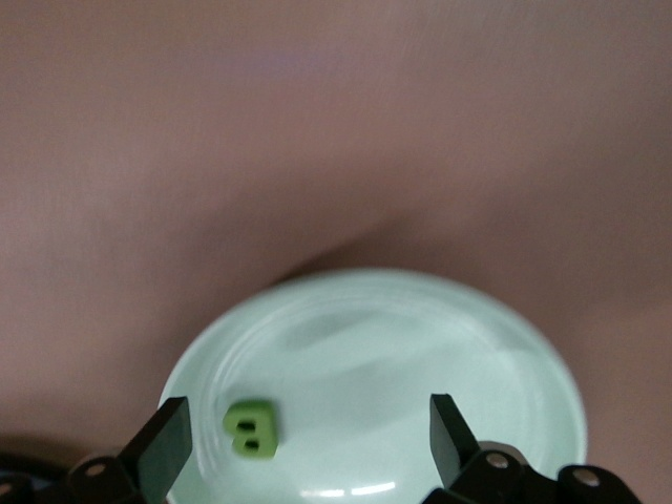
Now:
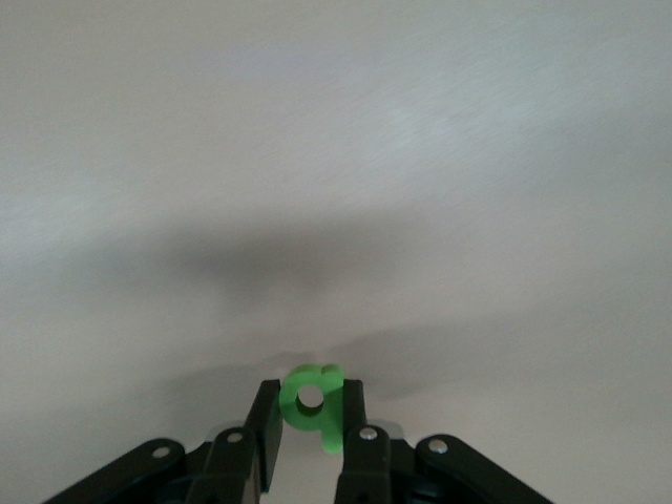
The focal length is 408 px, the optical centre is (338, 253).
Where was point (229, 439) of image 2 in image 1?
on the gripper
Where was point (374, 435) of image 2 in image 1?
on the gripper
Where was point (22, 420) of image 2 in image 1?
[642, 76]
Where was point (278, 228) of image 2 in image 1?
out of view
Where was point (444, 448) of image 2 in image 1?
on the gripper
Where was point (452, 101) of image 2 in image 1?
out of view
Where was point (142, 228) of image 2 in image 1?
out of view
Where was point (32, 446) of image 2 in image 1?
[651, 110]
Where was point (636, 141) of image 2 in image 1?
out of view
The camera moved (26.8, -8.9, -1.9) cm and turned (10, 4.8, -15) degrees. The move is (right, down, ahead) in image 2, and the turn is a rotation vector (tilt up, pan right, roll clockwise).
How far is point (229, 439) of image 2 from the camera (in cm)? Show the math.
Same point in image 1: it moves with the camera, so can't triangulate
Depth by eye: about 11.5 cm
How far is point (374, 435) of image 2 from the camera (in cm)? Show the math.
Same point in image 1: it moves with the camera, so can't triangulate
Depth by eye: about 11.6 cm
